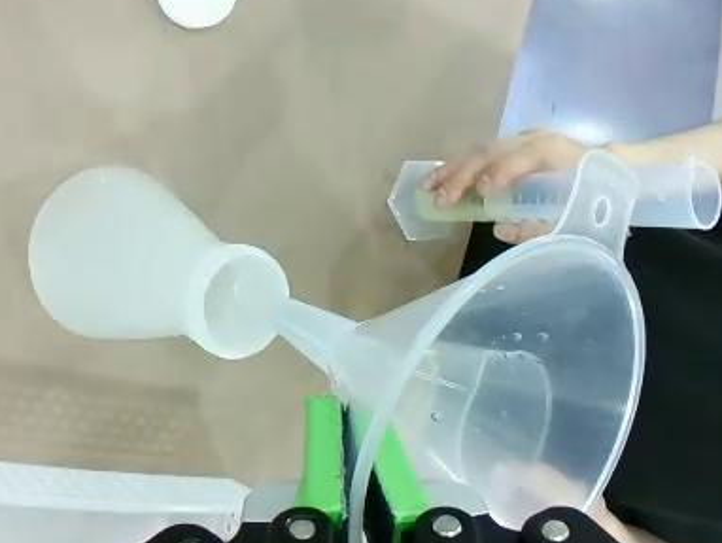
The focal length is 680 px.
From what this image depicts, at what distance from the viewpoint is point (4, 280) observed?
363mm

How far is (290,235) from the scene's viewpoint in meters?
0.496

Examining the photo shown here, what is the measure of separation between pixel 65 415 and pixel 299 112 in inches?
10.40

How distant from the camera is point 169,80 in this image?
1.357 ft

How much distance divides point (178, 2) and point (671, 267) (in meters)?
0.415

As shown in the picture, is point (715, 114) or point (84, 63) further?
point (715, 114)

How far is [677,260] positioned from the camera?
510 millimetres

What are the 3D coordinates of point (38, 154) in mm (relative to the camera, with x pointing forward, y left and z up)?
(365, 187, 69)

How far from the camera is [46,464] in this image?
0.394m

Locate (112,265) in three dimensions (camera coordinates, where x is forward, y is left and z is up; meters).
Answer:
(0.314, 0.119, 0.003)

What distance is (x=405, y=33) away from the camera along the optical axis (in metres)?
0.539

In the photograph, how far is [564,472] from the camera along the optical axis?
18.4cm

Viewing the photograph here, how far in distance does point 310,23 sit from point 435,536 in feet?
1.446

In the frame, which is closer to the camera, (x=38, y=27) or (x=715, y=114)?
(x=38, y=27)

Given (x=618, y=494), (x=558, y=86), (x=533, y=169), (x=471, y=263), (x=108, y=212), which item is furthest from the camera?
(x=558, y=86)

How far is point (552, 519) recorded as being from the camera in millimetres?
105

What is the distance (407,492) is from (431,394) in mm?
84
